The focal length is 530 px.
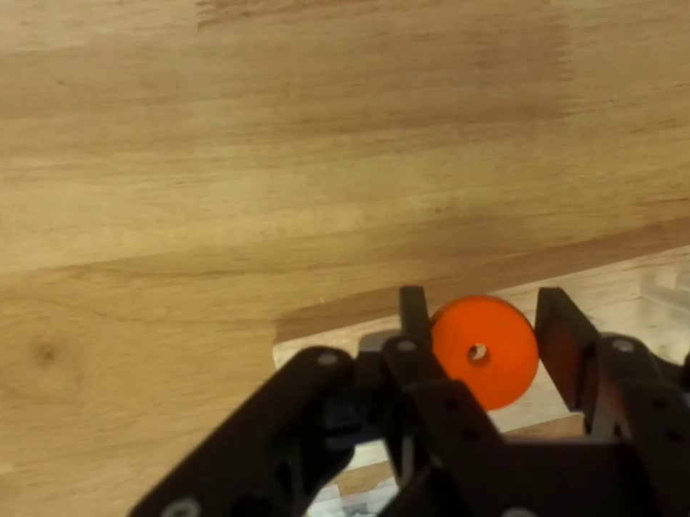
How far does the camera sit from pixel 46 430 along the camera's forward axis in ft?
0.703

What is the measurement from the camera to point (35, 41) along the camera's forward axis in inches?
7.78

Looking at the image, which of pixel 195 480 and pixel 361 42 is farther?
pixel 361 42

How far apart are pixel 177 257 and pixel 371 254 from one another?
0.073 meters

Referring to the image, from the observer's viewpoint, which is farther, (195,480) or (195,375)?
(195,375)

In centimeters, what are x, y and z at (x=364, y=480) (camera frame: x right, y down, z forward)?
(0.8, 9.1, 21.5)

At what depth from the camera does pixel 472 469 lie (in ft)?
0.252

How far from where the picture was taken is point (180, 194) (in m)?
0.202

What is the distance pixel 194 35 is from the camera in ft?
0.642

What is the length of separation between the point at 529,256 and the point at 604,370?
0.312 ft

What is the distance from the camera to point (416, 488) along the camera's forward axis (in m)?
0.085

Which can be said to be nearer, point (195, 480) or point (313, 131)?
point (195, 480)

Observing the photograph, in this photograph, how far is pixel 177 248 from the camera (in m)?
0.205

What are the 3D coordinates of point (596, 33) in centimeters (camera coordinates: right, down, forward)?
(9.4, -8.5, 19.2)

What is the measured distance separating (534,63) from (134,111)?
14.9 centimetres

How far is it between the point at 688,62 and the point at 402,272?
0.444 ft

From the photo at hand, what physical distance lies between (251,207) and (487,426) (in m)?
0.136

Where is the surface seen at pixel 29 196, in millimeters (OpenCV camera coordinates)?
(-115, -23, 204)

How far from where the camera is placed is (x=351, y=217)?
0.662 feet

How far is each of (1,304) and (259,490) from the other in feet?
0.559

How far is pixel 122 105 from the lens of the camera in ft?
0.653
